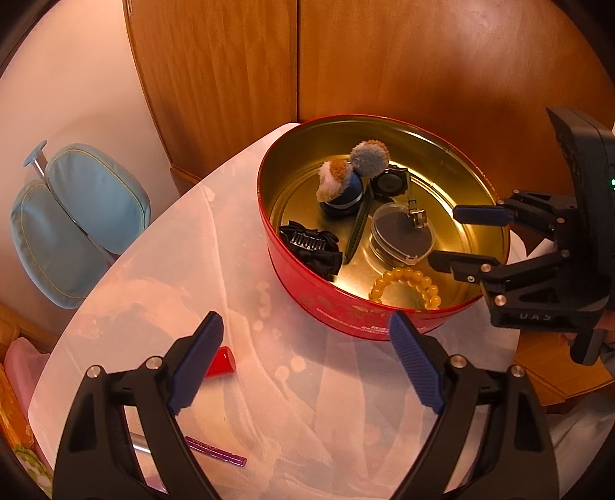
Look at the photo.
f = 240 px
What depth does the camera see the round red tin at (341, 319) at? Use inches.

approximately 7.1 inches

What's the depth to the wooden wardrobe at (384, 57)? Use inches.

approximately 9.9 inches

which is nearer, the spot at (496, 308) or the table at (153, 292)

the spot at (496, 308)

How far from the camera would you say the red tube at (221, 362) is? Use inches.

approximately 6.8 inches

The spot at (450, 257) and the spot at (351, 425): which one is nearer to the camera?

the spot at (450, 257)

